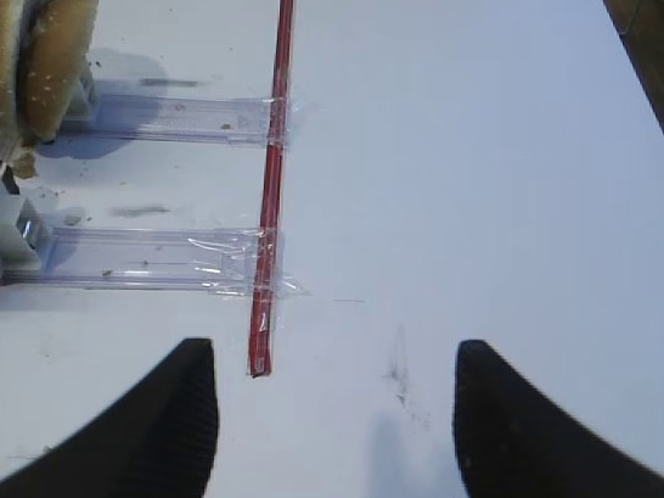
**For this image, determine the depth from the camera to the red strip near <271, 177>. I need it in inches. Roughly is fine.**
~15 in

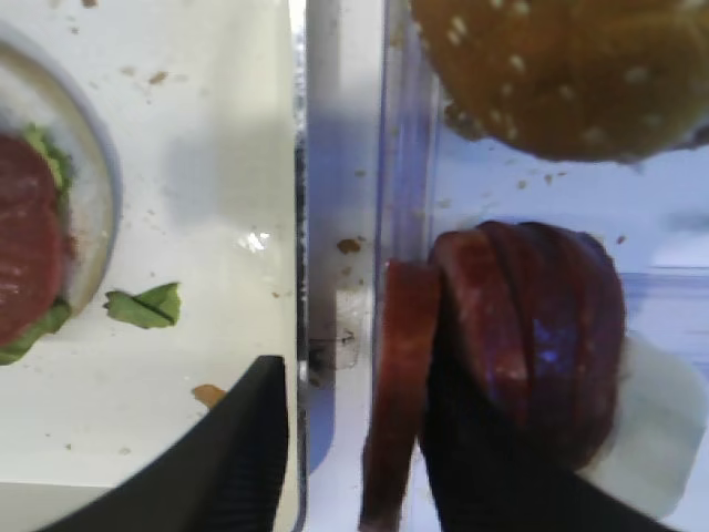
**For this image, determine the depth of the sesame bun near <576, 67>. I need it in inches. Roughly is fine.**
~3 in

